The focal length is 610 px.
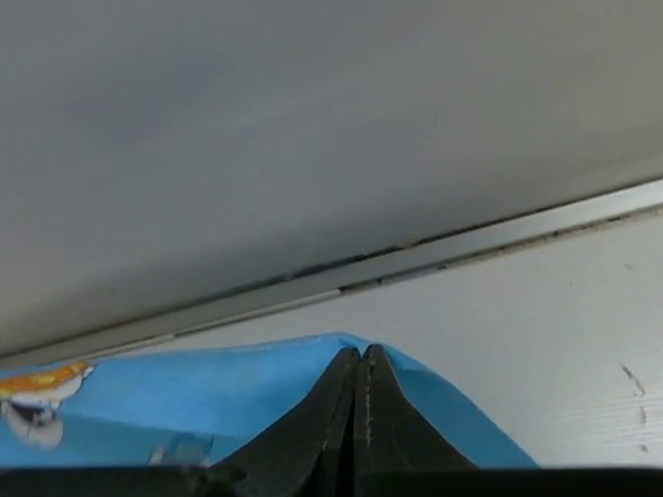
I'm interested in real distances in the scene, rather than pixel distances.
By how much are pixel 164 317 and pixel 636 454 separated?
48.0cm

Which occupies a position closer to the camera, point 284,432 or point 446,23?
point 284,432

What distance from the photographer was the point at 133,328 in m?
0.683

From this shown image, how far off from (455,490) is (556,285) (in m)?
0.479

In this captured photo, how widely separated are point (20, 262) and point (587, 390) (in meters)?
0.492

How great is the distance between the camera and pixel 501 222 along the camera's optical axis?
52.7 cm

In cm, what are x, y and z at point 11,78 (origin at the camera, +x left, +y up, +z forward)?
(18.4, 9.8, 37.0)

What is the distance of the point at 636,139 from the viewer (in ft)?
1.398

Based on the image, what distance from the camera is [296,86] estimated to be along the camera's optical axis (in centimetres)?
38.0

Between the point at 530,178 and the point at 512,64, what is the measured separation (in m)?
0.124

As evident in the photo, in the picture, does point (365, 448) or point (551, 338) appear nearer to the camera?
point (365, 448)

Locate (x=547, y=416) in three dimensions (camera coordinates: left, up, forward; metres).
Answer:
(-0.163, -0.127, 0.438)

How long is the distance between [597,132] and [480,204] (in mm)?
111

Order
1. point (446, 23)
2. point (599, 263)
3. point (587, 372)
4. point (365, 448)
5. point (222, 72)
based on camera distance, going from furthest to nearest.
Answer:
point (599, 263) > point (587, 372) > point (222, 72) > point (446, 23) > point (365, 448)

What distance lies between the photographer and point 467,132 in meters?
0.418

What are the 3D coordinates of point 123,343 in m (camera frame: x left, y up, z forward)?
(0.228, -0.105, 0.683)

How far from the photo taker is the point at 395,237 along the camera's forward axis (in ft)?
1.769

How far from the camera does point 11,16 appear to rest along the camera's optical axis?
332mm

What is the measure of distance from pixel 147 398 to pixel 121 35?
206 millimetres

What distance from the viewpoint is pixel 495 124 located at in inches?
16.21

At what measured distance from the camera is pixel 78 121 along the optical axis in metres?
0.404

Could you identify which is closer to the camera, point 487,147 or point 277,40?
point 277,40

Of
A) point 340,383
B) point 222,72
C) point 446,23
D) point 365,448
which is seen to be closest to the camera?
point 365,448
